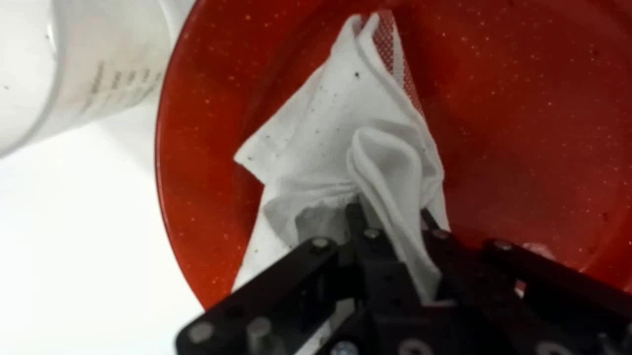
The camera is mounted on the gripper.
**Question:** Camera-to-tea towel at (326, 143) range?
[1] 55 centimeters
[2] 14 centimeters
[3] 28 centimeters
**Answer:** 2

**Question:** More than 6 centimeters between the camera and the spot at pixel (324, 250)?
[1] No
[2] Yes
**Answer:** 2

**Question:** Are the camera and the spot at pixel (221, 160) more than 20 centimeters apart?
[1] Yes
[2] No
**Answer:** 2

